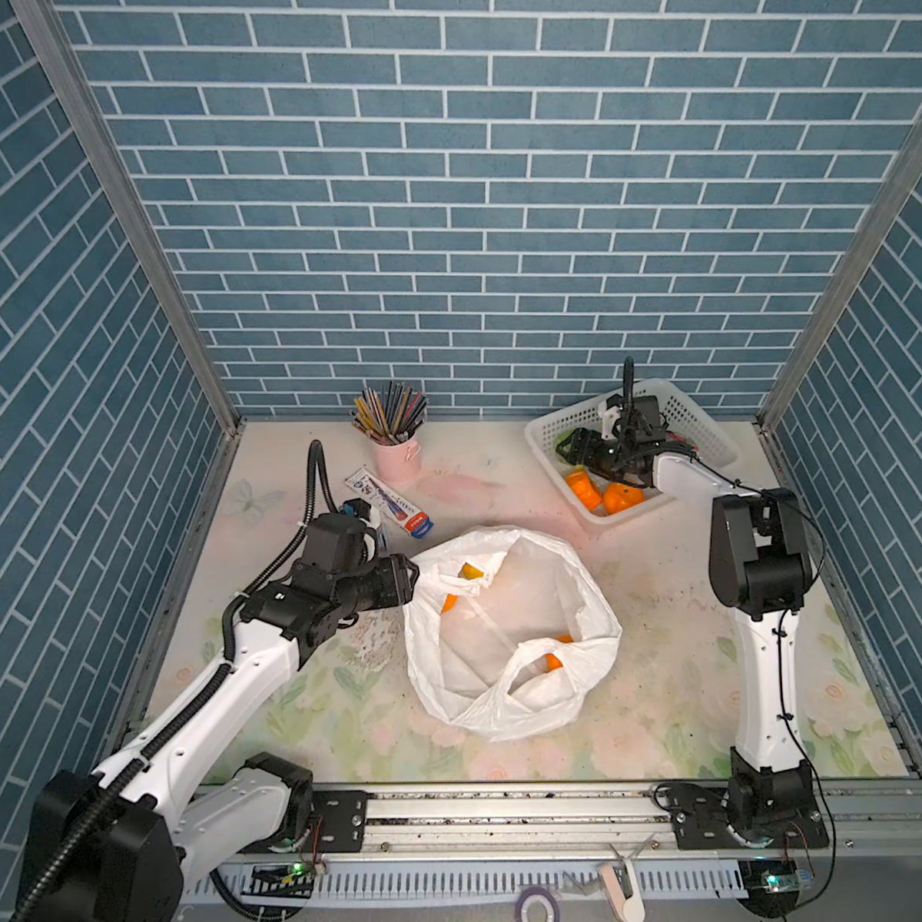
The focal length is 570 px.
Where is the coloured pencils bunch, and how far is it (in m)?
(393, 412), 1.072 m
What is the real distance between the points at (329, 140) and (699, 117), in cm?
54.0
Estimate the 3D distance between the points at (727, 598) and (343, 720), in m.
0.570
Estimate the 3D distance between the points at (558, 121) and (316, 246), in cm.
44.0
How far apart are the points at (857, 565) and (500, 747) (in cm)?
70.6
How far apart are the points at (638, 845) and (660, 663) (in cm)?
25.5
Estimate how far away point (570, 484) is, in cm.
101.6
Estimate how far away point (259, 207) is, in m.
0.912
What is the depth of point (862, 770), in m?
0.804
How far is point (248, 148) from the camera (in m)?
0.844
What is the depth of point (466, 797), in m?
0.786
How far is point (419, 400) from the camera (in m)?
1.049
